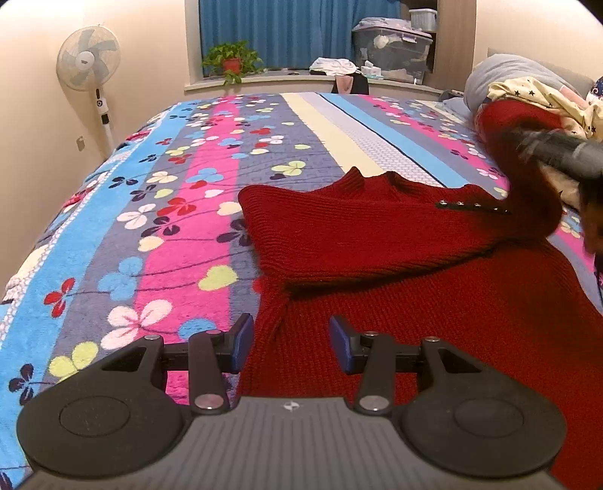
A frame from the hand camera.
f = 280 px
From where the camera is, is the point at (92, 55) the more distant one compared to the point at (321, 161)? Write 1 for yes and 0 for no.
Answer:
1
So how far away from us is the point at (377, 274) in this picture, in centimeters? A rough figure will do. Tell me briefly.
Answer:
28cm from the camera.
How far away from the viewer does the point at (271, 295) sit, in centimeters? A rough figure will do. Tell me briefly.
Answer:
Close to 26cm.
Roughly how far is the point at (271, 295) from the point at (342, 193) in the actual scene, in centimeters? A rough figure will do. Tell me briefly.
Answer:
About 23cm.
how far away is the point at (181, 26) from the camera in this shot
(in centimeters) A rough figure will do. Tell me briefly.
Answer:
It's about 129cm away.
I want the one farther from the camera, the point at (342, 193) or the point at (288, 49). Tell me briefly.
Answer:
The point at (288, 49) sits farther back.
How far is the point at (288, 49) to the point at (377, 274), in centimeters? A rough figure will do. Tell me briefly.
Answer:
That's roughly 252cm.
